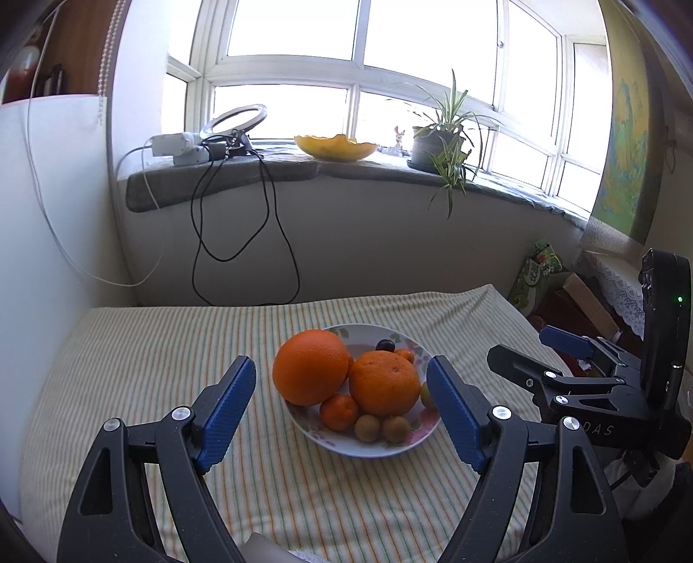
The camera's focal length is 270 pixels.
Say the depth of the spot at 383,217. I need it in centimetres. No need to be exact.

58 centimetres.

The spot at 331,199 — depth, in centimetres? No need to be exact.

53 centimetres.

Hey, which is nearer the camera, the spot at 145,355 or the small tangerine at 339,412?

The small tangerine at 339,412.

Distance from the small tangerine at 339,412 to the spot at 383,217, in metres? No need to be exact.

0.46 metres.

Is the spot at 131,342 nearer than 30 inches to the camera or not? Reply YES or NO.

YES.

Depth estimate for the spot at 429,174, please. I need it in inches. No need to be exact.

22 inches.

